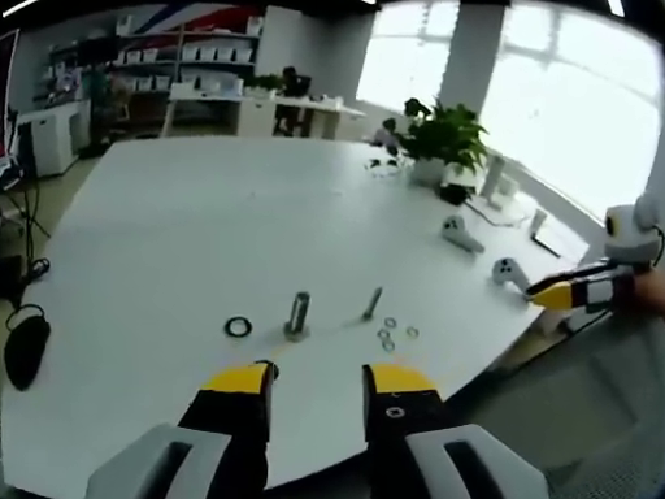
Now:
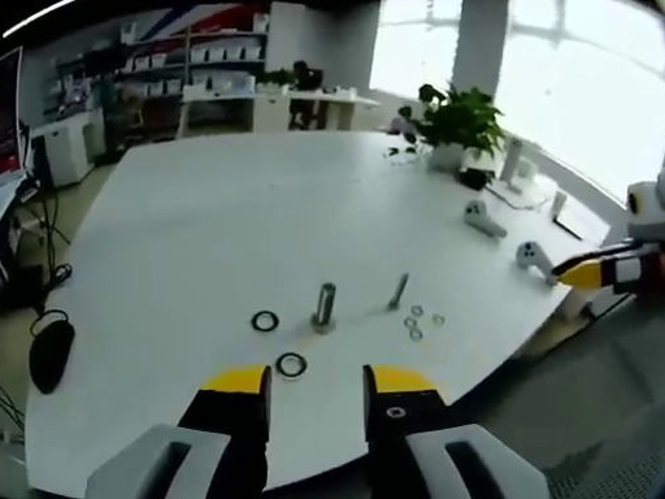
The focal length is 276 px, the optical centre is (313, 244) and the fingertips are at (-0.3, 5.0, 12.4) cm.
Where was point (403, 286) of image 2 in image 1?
[377, 299]
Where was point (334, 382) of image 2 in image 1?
[312, 389]
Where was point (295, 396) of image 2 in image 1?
[278, 401]
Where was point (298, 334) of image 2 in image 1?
[270, 341]
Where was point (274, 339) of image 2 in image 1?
[247, 346]
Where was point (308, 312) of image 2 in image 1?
[281, 320]
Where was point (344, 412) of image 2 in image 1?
[329, 417]
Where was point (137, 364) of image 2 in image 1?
[112, 365]
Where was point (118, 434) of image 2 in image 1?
[95, 436]
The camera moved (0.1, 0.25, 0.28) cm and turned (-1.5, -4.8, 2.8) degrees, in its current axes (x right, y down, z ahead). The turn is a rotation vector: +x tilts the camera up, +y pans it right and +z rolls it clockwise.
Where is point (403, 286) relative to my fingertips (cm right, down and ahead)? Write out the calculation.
Match in image 1: (377, 299)
Lens distortion: small
Corrected for the turn = (377, 299) rotated by (1.5, 4.8, -2.8) degrees = (404, 289)
Parallax in y = 289 - 286 = 3 px, too small to triangulate
Depth by eye ≈ 35.7 cm
Right of the camera ≈ 12.1 cm
Down from the camera ≈ 5.7 cm
Offset = (right, down, depth) - fingertips = (12.1, 5.7, 35.7) - (-0.3, 5.0, 12.4) = (12.4, 0.7, 23.3) cm
Is that point where the fingertips would close? no
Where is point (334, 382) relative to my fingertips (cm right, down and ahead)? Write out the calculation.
Match in image 1: (312, 389)
Lens distortion: too large to triangulate
Depth by eye ≈ 28.1 cm
Right of the camera ≈ 2.3 cm
Down from the camera ≈ 15.4 cm
Offset = (right, down, depth) - fingertips = (2.3, 15.4, 28.1) - (-0.3, 5.0, 12.4) = (2.6, 10.4, 15.7) cm
Is that point where the fingertips would close? no
